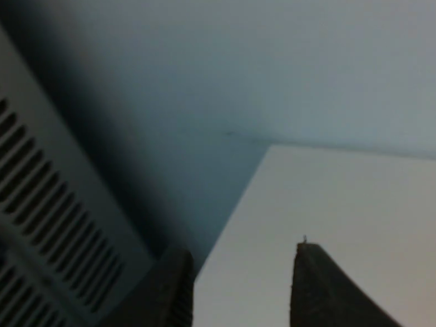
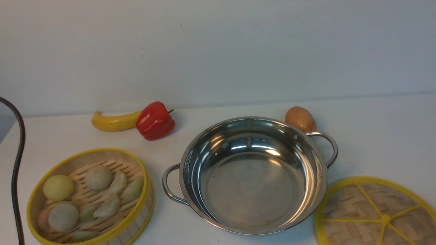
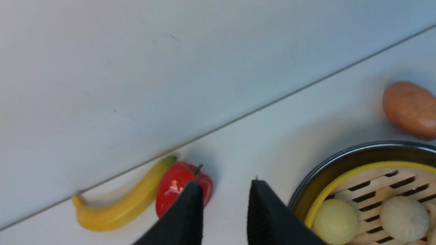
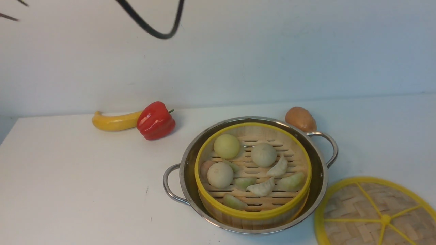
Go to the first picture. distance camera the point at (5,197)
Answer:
roughly 61.1 cm
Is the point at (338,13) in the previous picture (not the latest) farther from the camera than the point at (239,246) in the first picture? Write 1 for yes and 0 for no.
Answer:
0
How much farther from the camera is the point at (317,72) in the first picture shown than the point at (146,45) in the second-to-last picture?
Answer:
25.6 cm
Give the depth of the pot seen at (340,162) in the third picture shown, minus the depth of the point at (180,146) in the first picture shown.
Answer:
-39.2 cm
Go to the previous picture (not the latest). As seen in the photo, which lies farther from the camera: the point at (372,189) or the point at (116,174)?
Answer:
the point at (116,174)
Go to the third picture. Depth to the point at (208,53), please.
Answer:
roughly 31.2 cm
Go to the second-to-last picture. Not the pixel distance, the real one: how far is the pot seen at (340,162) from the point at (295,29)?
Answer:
roughly 15.9 cm
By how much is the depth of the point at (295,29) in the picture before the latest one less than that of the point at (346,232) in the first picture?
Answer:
14.2 cm
